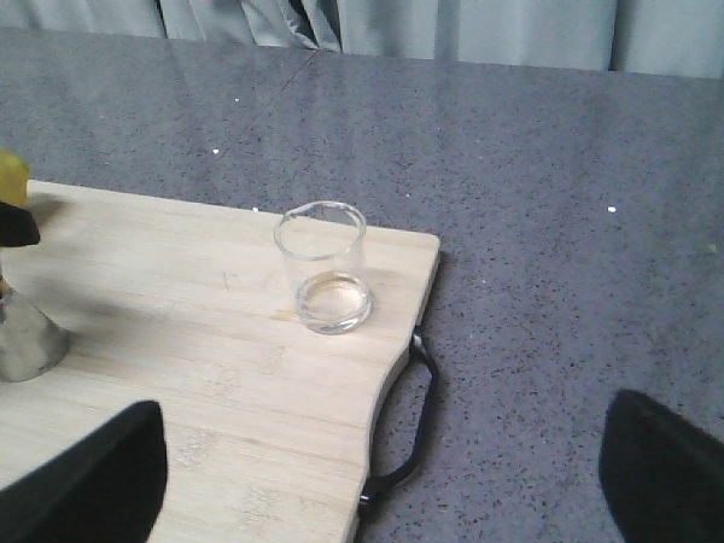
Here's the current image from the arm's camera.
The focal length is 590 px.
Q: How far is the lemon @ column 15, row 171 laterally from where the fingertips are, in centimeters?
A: Left 24.9 centimeters
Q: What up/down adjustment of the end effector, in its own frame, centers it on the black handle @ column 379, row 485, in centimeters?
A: Down 11.3 centimeters
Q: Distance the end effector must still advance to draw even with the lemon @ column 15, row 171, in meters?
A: 0.305 meters
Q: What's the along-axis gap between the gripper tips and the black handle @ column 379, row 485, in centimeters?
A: 12.2 centimeters
